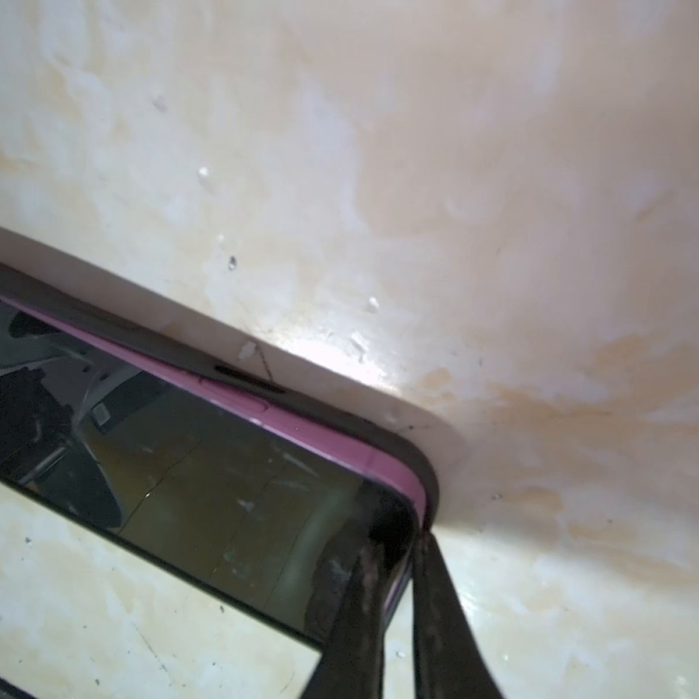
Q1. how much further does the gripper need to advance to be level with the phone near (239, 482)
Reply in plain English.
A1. The phone near (239, 482) lies ahead of the gripper tips, along the gripper axis, by 0.6 inches.

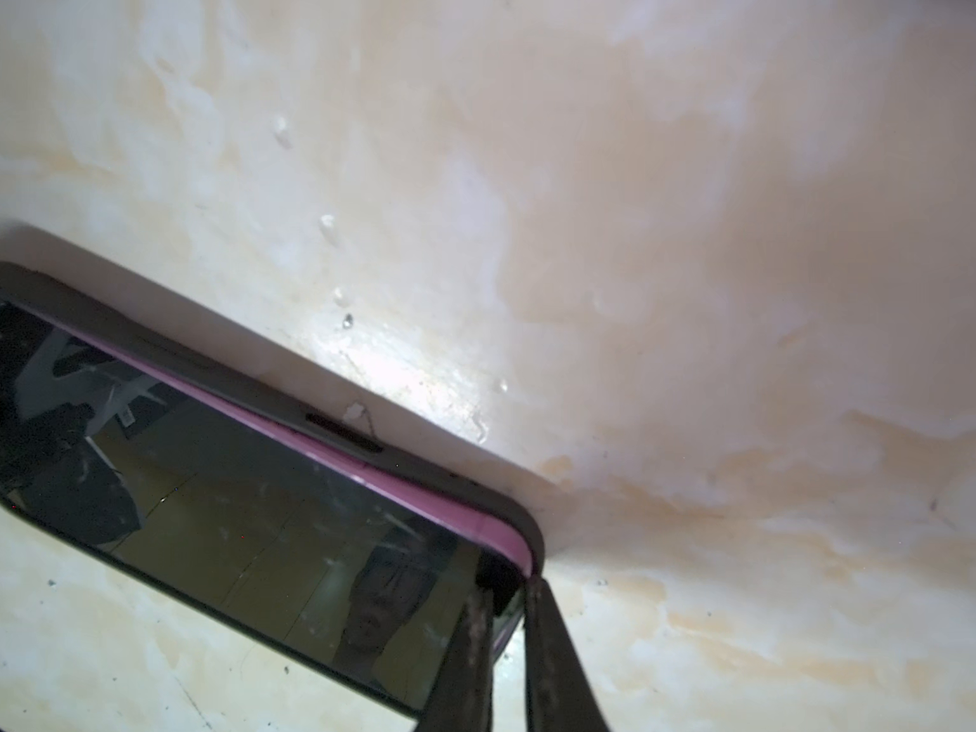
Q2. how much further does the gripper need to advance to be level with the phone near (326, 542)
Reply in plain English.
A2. The phone near (326, 542) lies ahead of the gripper tips, along the gripper axis, by 0.5 inches.

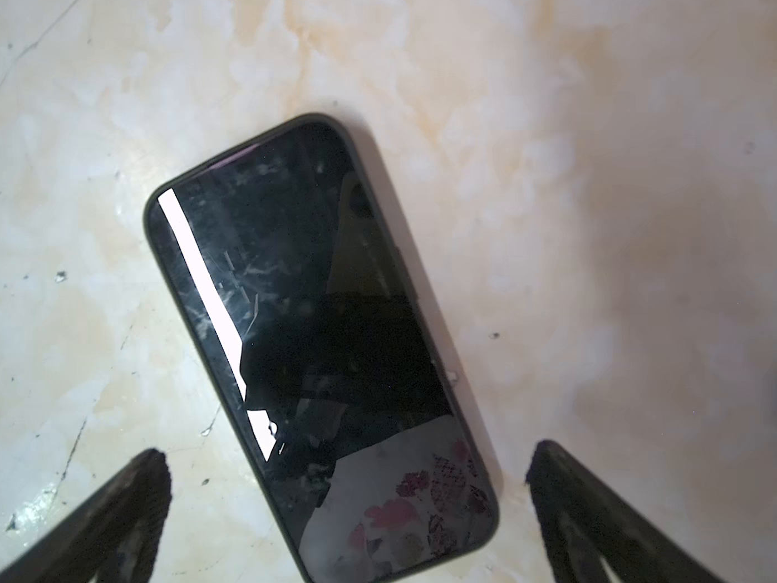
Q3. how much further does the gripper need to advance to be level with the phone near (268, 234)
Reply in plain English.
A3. The phone near (268, 234) lies ahead of the gripper tips, along the gripper axis, by 2.0 inches.

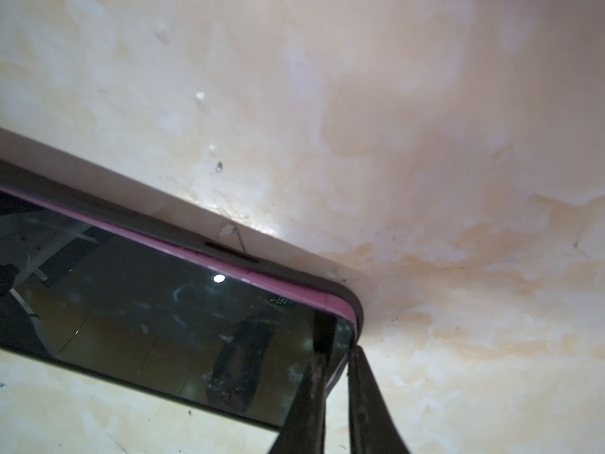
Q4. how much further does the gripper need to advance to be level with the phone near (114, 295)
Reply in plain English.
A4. The phone near (114, 295) lies ahead of the gripper tips, along the gripper axis, by 0.3 inches.

